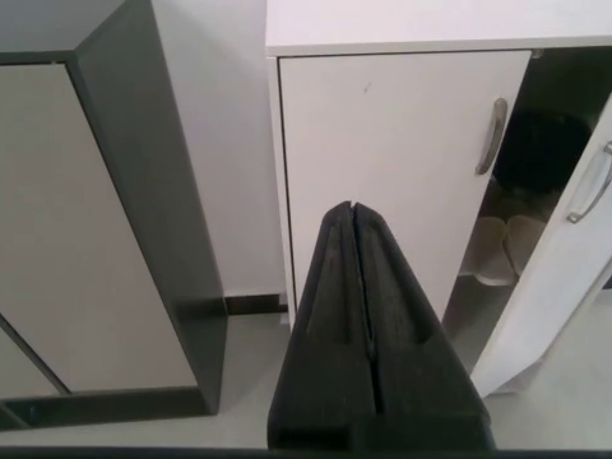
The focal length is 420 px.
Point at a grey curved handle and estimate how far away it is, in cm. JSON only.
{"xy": [500, 106], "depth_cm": 41.4}
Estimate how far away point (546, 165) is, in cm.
57.2
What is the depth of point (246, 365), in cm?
92.4
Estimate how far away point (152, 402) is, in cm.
79.3
